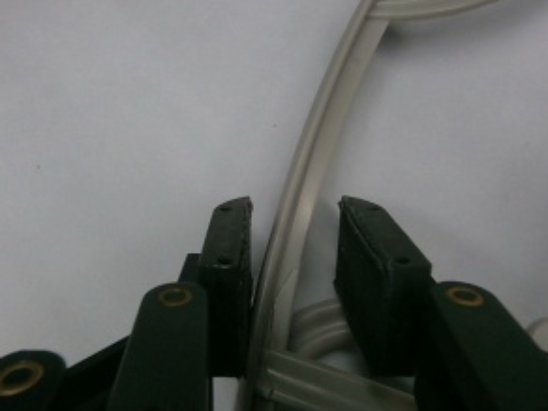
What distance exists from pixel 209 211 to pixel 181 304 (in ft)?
0.181

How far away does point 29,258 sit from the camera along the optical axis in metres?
0.118

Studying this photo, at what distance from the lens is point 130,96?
0.130m

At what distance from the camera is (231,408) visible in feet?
0.295

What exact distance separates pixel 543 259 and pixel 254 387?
0.080 meters

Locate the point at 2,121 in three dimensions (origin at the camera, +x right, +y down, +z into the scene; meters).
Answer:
(-0.090, -0.028, 0.131)

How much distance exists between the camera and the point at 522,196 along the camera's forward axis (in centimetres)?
11.1

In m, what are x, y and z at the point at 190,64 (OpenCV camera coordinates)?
(-0.027, -0.045, 0.131)

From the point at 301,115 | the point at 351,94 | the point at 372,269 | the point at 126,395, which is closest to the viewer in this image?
the point at 126,395

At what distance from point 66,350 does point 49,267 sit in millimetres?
24

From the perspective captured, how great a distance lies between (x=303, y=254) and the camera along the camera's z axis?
9.8 centimetres

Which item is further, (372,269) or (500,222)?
(500,222)

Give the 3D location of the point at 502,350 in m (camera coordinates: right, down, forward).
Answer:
(0.031, 0.020, 0.056)

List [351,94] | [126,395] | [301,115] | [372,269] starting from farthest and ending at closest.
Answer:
[301,115] → [351,94] → [372,269] → [126,395]

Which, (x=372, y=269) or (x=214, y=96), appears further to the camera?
(x=214, y=96)

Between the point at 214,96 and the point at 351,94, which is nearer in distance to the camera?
the point at 351,94

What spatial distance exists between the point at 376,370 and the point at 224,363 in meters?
0.027

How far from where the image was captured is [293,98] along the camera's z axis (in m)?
0.124

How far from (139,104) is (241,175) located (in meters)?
0.042

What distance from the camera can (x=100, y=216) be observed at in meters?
0.120

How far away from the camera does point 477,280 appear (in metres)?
0.106

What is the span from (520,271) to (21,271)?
0.138 m

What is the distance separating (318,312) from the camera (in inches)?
3.59
